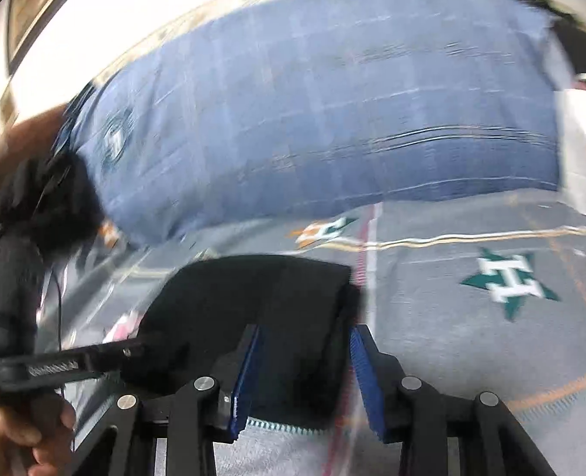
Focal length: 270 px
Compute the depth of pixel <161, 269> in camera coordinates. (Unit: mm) 383 millimeters
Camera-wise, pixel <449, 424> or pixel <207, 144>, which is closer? pixel <449, 424>
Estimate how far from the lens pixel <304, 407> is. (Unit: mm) 146 millimeters
